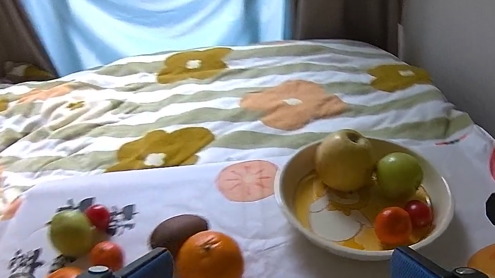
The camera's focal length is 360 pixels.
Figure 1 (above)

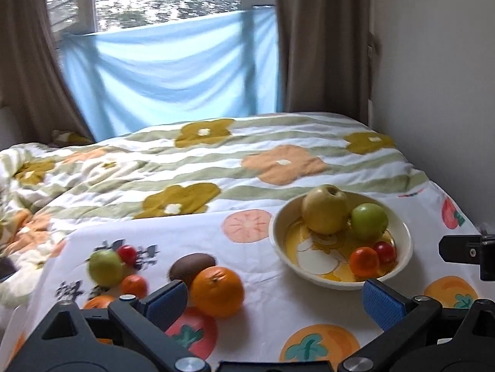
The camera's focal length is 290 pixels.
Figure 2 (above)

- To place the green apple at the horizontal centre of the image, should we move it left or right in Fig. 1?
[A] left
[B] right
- B
